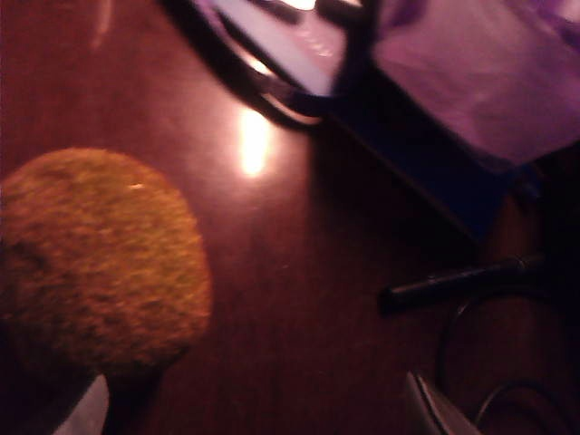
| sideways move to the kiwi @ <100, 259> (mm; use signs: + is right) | -40 |
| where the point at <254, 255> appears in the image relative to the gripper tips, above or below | above |
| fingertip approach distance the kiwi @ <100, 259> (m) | 0.019 |
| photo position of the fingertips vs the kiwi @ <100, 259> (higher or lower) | lower |
